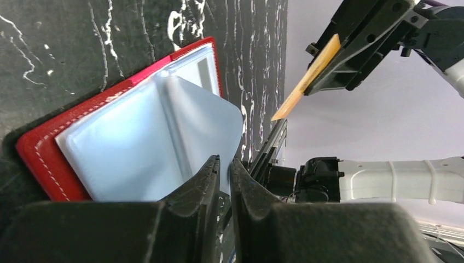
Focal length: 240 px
<question>To end up at the tan-orange credit card located at x=332, y=46, should the red cover located at x=39, y=150 be nudged left or right?</question>
<answer>right</answer>
<question>The tan-orange credit card located at x=332, y=46 is the goal; which way does the red cover located at x=39, y=150 move relative to the camera: farther or closer?</question>
<answer>farther</answer>
<question>With respect to the image's vertical axis, is the tan-orange credit card located at x=332, y=46 displaced down or up from the red cover located at x=39, y=150?</question>
<answer>up</answer>
